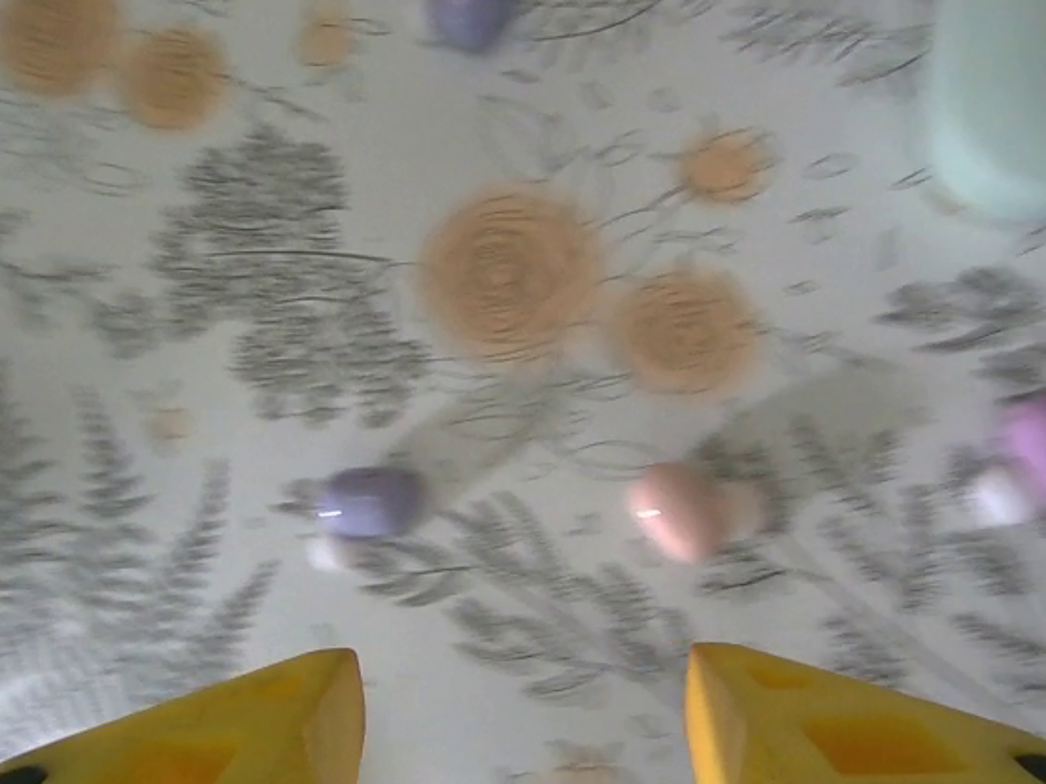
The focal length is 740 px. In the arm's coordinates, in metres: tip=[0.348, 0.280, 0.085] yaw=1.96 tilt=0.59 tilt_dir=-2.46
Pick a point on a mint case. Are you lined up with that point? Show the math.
Mint case: pixel (1029, 74)
Going straight down, the gripper lands at: (581, 603)
Gap right in the picture ≈ 0.086 m
Gap up in the picture ≈ 0.097 m
Picture right, in the arm's axes = (cos(yaw), sin(yaw)) = (cos(1.96), sin(1.96)) = (-0.379, 0.925)
Picture up, in the arm's axes = (-sin(yaw), cos(yaw)) = (-0.925, -0.379)
Move = gap right × picture right + gap up × picture up = 0.086 × (-0.379, 0.925) + 0.097 × (-0.925, -0.379) = (-0.122, 0.043) m
New position = tip + move = (0.348, 0.280) + (-0.122, 0.043) = (0.226, 0.323) m
Distance to move = √((-0.122)² + 0.043²) = 0.129 m
Lined up (within 0.02 m)? 0.129 ≥ 0.02, so no
